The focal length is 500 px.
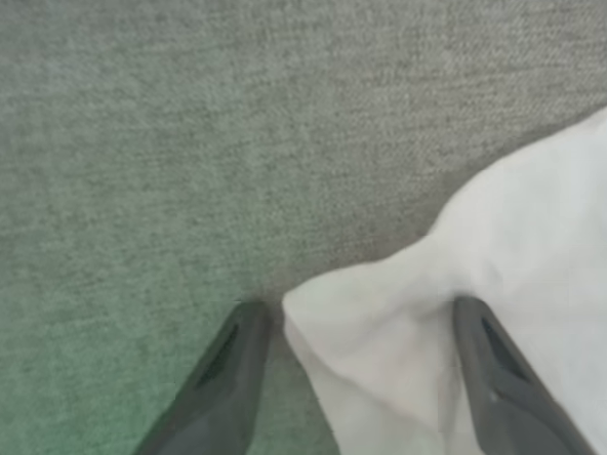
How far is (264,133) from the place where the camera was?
0.292ft

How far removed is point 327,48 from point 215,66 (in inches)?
0.76

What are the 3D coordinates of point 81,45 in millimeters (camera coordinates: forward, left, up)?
(89, 37, 30)

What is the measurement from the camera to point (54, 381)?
0.303ft

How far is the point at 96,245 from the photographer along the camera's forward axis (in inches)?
3.57

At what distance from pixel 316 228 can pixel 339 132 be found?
0.017m

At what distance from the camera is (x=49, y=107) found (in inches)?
3.51

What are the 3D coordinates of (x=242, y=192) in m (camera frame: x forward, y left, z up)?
(0.090, 0.010, 0.006)

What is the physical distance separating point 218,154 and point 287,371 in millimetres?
42

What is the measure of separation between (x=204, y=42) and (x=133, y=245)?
0.120 feet

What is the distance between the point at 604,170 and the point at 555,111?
1.5 cm

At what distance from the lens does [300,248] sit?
91mm

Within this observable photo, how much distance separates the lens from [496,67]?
0.088 m

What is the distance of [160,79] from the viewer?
0.089m

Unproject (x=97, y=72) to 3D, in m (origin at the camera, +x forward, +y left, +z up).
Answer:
(0.089, 0.034, 0.026)

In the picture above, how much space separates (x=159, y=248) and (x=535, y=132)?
0.071m

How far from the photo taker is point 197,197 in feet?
0.295

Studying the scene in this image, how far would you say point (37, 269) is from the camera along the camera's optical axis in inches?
3.58
